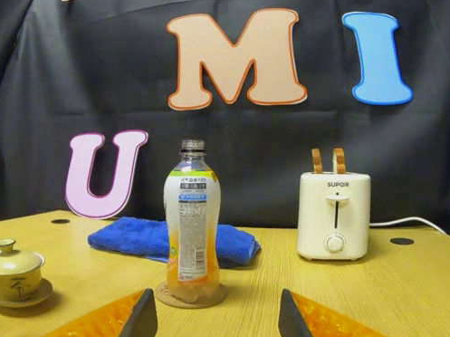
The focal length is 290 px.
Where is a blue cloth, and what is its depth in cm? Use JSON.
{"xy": [133, 235], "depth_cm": 55.3}
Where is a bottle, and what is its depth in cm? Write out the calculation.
Pixel: (194, 185)
Opposite edges: (167, 221), (217, 221)
Size in pixels = 217 − 167 = 50 px
Actual size ≈ 5.7 cm
Depth = focal length × actual size / size in pixels = 290 × 5.7 / 50 = 33.1 cm
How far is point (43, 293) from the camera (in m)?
0.27
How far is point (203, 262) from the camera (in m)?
0.32
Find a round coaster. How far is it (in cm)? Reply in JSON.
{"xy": [166, 296], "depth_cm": 33.6}
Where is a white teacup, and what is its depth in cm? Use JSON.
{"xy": [16, 271], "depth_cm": 23.6}
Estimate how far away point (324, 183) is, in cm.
47.0
